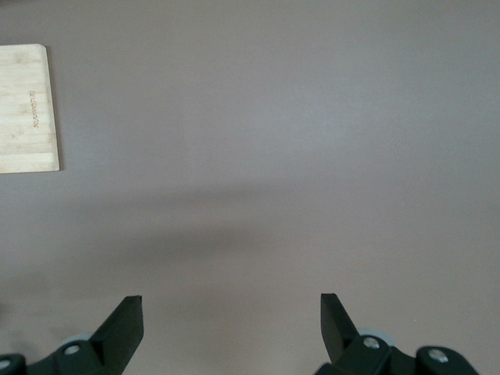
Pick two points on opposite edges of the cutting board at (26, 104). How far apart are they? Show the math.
Real span ≈ 24.1 cm
Edges: (24, 44), (29, 171)
Span in pixels = √((29 − 24)² + (171 − 44)²) = 127 px
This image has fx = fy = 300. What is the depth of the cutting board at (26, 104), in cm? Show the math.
Depth = focal length × real span / span in pixels = 300 × 24.1 / 127 = 56.9 cm
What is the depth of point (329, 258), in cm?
60.3
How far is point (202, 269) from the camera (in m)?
0.619
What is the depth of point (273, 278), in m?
0.614
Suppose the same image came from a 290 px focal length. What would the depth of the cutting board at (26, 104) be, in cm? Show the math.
Depth = focal length × real span / span in pixels = 290 × 24.1 / 127 = 55.0 cm
